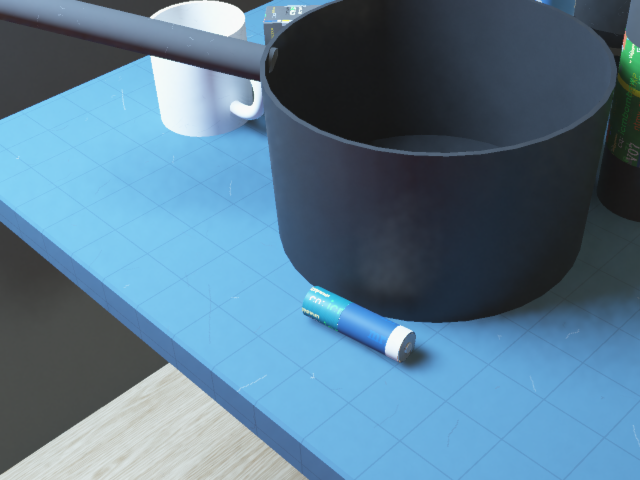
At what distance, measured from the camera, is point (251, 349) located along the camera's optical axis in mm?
508

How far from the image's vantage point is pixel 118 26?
1.779ft

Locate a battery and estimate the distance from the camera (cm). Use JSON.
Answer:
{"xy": [359, 324], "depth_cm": 49.6}

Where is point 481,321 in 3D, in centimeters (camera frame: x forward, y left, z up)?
(51.7, -9.1, -4.6)

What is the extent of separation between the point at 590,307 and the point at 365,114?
8.44 inches

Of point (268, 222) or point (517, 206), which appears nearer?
point (517, 206)

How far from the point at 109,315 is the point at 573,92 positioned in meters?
0.832

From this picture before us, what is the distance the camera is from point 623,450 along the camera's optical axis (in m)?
0.444

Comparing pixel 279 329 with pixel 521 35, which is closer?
pixel 279 329

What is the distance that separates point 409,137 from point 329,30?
110 mm

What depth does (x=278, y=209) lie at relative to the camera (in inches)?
21.93

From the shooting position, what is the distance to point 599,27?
2.331 ft

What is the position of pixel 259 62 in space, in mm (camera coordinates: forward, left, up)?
(536, 35, 104)

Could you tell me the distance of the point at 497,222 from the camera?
1.556ft

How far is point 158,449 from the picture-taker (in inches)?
49.29

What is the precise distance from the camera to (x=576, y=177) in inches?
19.20

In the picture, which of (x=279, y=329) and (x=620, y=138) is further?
(x=620, y=138)

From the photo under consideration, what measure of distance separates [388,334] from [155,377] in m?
0.925
